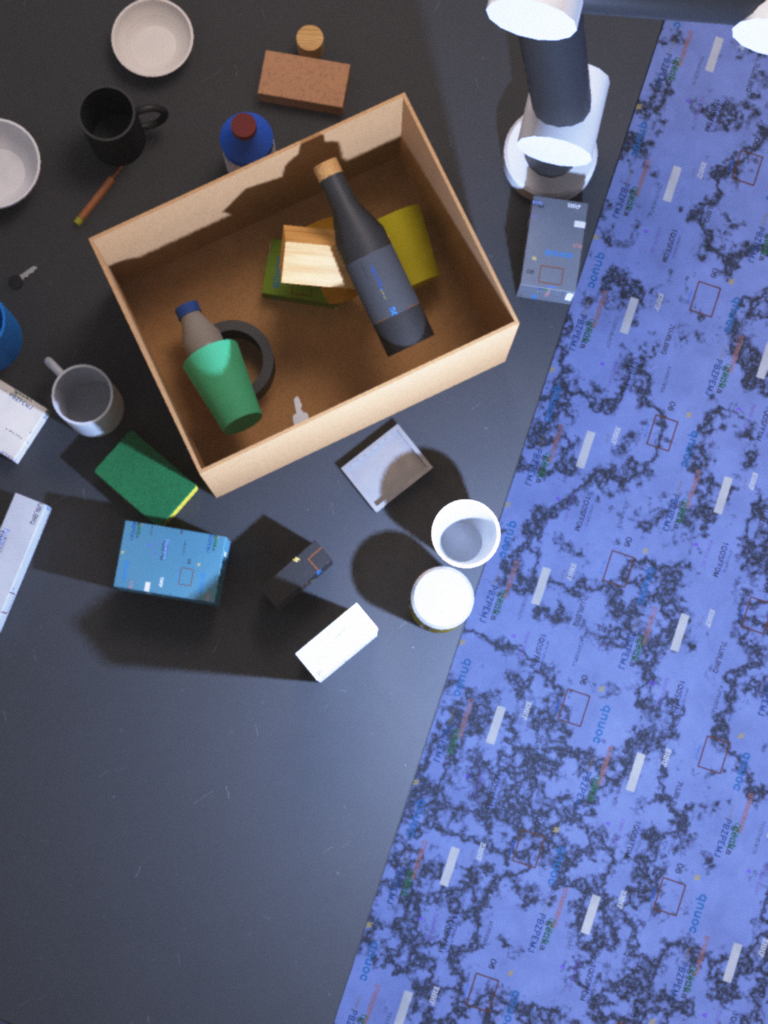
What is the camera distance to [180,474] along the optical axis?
2187 millimetres

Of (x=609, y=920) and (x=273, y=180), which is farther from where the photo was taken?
(x=609, y=920)

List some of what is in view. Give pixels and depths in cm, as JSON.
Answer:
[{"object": "cup", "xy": [465, 533], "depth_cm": 220.9}]

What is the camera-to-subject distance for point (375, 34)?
7.499ft

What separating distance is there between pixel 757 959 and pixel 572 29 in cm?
171.6

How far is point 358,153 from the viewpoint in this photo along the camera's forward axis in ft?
7.137

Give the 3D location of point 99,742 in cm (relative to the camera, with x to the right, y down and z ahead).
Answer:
(-34.8, 28.2, 218.0)

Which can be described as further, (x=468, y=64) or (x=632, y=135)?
(x=632, y=135)

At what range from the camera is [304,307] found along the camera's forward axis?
224.1cm

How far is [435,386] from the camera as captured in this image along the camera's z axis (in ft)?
7.134

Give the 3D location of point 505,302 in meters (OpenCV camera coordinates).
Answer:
(0.138, -0.238, 2.022)

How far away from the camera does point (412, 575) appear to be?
7.239 feet

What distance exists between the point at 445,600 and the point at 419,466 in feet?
0.676

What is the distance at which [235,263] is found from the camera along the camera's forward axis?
2.247 m

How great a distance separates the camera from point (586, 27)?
228.9cm

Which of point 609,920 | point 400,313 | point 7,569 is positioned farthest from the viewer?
point 609,920

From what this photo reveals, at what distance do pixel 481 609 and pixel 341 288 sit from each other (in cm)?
91.8

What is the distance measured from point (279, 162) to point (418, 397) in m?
0.336
